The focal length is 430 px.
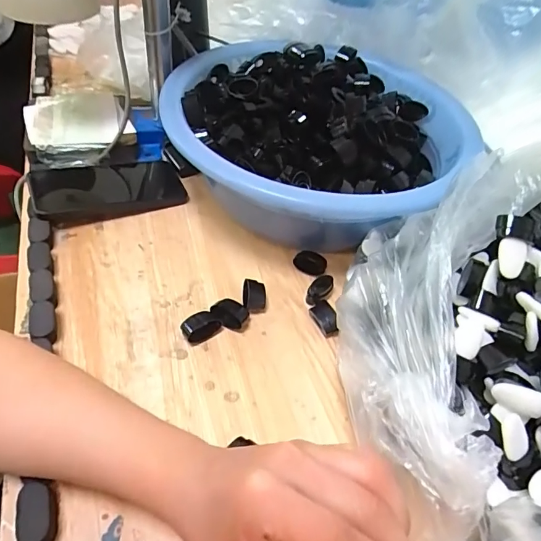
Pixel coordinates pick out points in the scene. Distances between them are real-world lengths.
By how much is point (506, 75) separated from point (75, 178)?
547 mm

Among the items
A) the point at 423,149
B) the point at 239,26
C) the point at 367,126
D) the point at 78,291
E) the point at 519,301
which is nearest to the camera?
the point at 519,301

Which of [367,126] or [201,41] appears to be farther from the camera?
[201,41]

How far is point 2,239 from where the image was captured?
4.536 ft

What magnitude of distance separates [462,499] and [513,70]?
1.750 feet

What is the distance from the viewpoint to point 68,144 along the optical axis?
1.644 feet

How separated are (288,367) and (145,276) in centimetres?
17.2

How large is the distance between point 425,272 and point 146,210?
0.326 m

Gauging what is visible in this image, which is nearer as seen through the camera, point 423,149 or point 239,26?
point 423,149

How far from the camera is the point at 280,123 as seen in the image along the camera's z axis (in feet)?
1.775

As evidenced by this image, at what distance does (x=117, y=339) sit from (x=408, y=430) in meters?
0.259

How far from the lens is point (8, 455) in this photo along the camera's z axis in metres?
0.253

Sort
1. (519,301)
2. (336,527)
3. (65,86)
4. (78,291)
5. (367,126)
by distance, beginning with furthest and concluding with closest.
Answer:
(65,86) → (367,126) → (78,291) → (519,301) → (336,527)

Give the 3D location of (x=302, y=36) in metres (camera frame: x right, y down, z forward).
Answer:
(0.048, -0.345, 0.630)

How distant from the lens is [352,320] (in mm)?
306

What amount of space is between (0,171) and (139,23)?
551 millimetres

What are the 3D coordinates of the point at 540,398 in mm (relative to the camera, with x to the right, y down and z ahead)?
(183, 87, 291)

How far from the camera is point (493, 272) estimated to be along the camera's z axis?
1.205 ft

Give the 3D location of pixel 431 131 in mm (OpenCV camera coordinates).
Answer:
(210, -180, 556)

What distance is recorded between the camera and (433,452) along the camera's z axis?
8.79 inches

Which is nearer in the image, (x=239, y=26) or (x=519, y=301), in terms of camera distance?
(x=519, y=301)

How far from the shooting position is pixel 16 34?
0.748 meters

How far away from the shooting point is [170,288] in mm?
426
